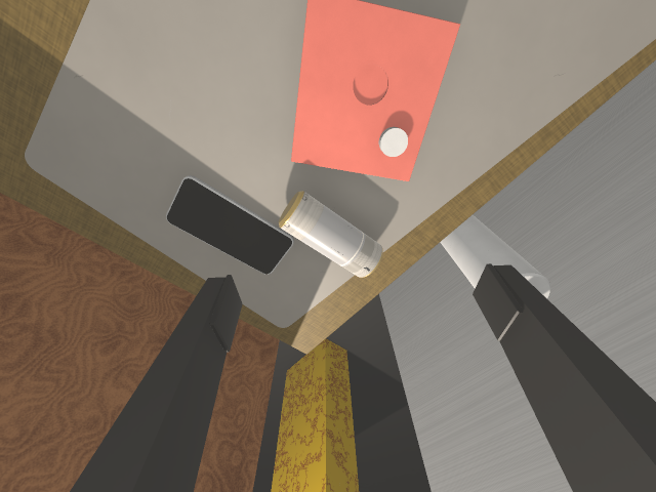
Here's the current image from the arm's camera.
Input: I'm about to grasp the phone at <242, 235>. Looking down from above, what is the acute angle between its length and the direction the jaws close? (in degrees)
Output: About 38 degrees.
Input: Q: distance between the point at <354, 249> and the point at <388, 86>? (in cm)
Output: About 17.8 centimetres.
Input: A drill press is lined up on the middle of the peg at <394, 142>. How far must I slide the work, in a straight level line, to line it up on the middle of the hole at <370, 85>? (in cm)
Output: About 6.1 centimetres.
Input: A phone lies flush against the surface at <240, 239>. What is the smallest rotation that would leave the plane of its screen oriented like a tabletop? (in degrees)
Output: About 0 degrees.
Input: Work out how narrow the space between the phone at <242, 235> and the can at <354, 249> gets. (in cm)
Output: About 2.1 centimetres.
